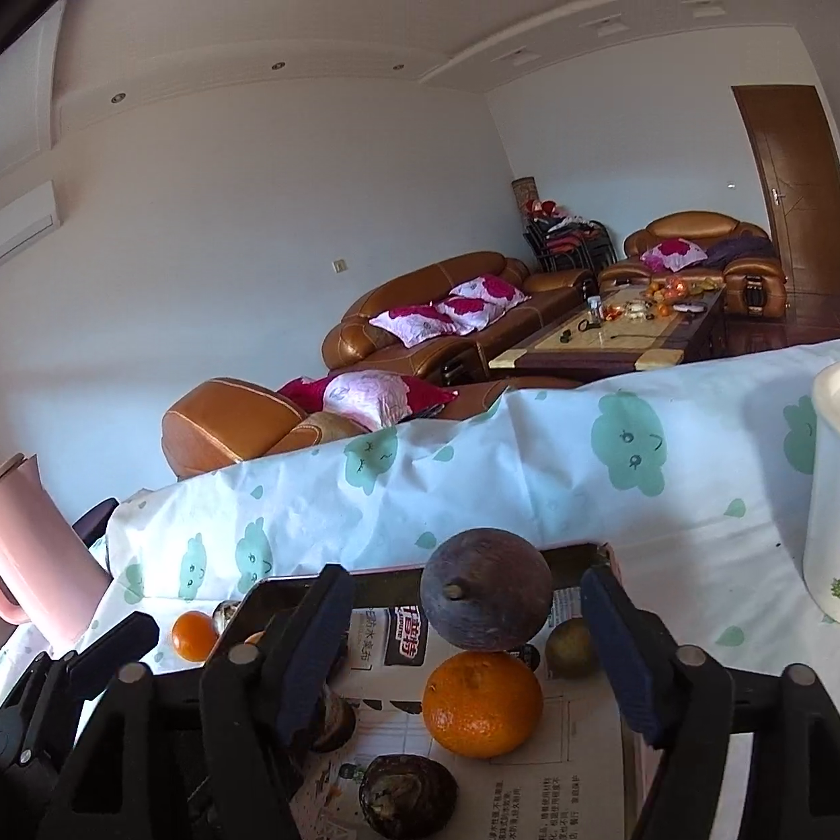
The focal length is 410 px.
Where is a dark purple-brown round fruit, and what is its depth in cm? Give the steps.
Location: (487, 584)
Edges: (420, 589), (552, 589)
Size in pixels = 552 - 420 = 132 px
Actual size ≈ 4.5 cm
Distance from the camera = focal length * actual size / size in pixels = 410 * 4.5 / 132 = 14.0 cm
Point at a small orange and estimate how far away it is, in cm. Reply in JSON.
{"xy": [479, 699], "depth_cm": 13.2}
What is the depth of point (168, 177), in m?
1.575
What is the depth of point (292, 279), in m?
2.369
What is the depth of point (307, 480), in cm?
29.7
